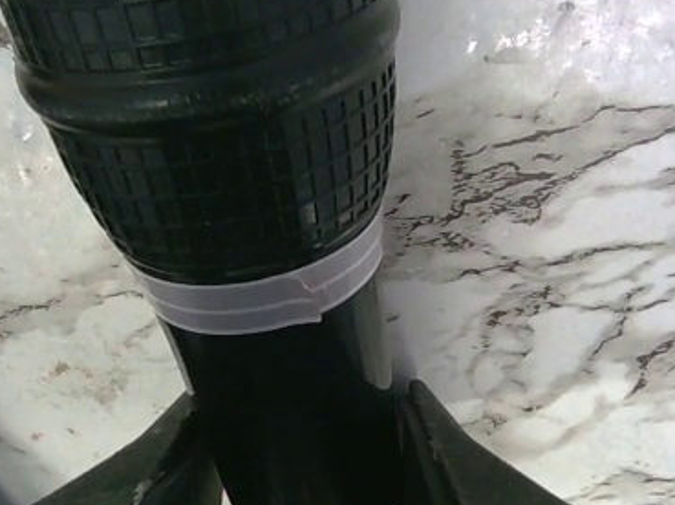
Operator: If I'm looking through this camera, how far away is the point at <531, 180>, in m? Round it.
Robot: Approximately 0.12 metres.
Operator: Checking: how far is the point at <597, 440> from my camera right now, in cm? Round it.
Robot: Approximately 15 centimetres.
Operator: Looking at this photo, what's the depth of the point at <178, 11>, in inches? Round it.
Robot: Approximately 3 inches.
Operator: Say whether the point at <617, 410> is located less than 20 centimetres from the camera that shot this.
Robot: Yes.
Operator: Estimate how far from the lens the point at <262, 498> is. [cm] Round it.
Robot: Approximately 11 centimetres.
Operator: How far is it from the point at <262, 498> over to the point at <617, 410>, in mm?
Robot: Approximately 81 millimetres.
